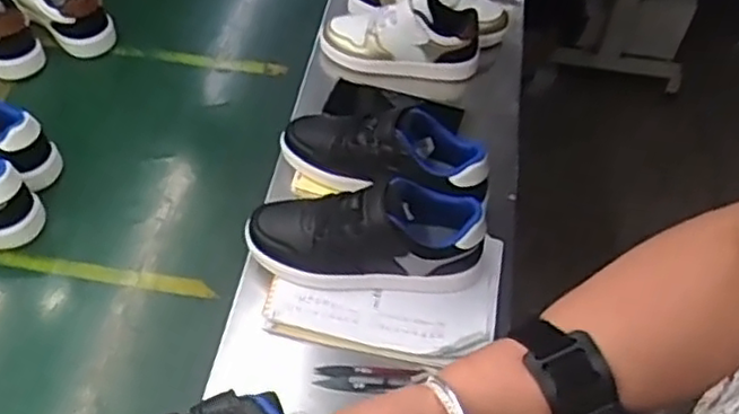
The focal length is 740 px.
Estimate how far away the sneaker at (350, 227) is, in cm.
70.0
